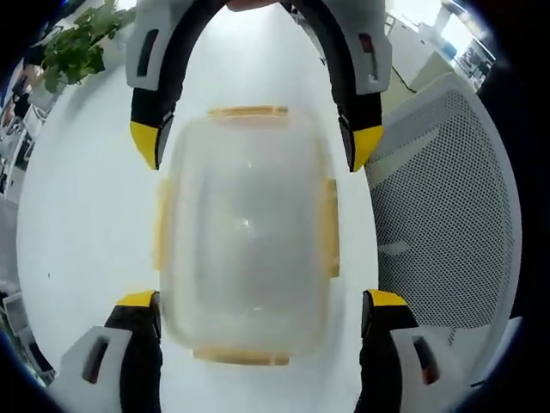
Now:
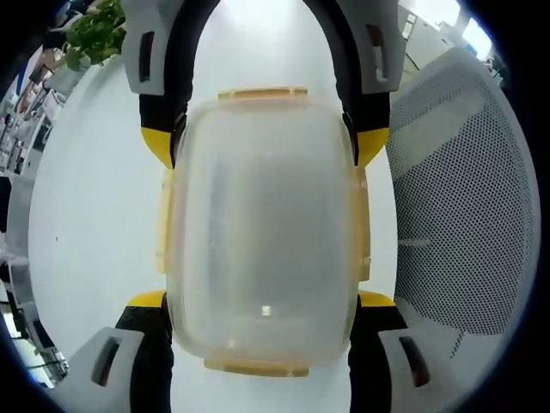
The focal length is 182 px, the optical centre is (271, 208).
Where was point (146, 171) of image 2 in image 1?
[133, 221]
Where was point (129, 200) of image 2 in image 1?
[120, 250]
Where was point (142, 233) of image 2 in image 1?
[139, 284]
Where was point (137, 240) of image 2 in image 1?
[136, 290]
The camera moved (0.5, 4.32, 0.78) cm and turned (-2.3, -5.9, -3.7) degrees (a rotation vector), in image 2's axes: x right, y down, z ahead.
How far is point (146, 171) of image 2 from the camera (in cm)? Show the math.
In image 1: (133, 221)
Lens distortion: too large to triangulate
Depth by eye ≈ 18.0 cm
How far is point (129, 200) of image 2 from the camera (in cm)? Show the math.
In image 1: (120, 250)
Lens distortion: too large to triangulate
Depth by eye ≈ 17.6 cm
